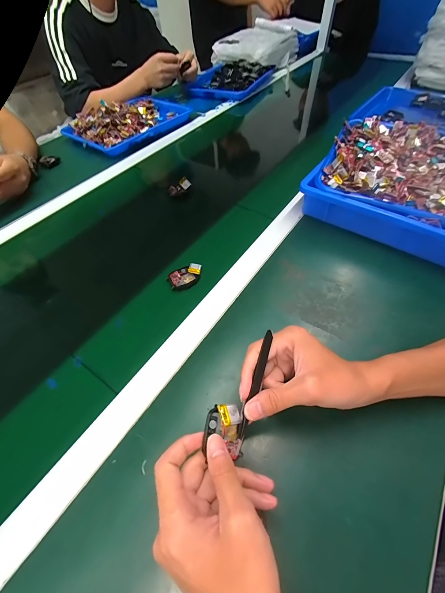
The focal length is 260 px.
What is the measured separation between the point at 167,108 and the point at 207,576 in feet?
3.43

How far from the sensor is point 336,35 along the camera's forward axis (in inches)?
53.16

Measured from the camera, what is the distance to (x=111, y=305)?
4.098 ft

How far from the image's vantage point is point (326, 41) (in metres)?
1.23

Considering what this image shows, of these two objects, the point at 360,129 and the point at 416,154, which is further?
the point at 360,129

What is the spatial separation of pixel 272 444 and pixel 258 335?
0.13 meters

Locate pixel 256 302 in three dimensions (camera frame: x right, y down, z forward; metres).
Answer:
(0.051, 0.009, 0.391)

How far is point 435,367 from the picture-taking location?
0.27 m

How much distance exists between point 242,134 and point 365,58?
0.78 meters

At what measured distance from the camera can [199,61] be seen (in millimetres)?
1545

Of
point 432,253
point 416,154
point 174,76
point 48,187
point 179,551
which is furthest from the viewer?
point 174,76

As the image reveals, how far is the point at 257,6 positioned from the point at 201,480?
188.8 cm

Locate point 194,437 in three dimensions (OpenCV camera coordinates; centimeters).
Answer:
(-2.5, 12.9, 24.0)

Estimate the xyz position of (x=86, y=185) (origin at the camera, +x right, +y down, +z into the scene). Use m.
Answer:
(-0.331, -0.269, 0.639)

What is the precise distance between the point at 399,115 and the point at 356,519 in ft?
2.99

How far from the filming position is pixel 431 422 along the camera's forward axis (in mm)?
288

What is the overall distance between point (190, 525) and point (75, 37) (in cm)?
125.2

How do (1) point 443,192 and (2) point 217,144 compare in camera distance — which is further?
(2) point 217,144

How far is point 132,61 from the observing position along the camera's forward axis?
111.0 centimetres

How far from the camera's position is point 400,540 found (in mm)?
239

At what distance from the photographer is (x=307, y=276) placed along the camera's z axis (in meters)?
0.43

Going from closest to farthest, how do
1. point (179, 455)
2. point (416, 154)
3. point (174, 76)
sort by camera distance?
point (179, 455)
point (416, 154)
point (174, 76)
